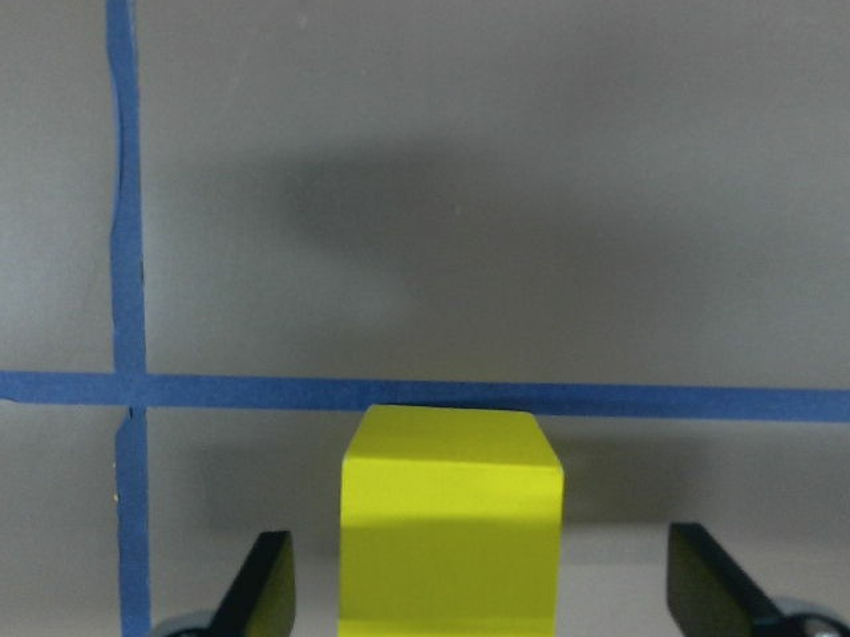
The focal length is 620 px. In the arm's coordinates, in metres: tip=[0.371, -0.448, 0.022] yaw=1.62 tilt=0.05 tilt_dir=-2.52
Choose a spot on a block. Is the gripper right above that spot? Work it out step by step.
Block: at (453, 491)
Going straight down, the gripper lands at: (476, 541)
Gap right in the image ≈ -0.006 m
Gap up in the image ≈ 0.023 m
Image right, in the arm's axes = (cos(yaw), sin(yaw)) = (cos(1.62), sin(1.62)) = (-0.049, 0.999)
Image up, in the arm's axes = (-sin(yaw), cos(yaw)) = (-0.999, -0.049)
Move = gap right × image right + gap up × image up = -0.006 × (-0.049, 0.999) + 0.023 × (-0.999, -0.049) = (-0.023, -0.007) m
Goal = tip + move = (0.371, -0.448) + (-0.023, -0.007) = (0.348, -0.455) m
Length of the move = √((-0.023)² + (-0.007)²) = 0.024 m
Lined up (within 0.02 m)? 0.024 ≥ 0.02, so no
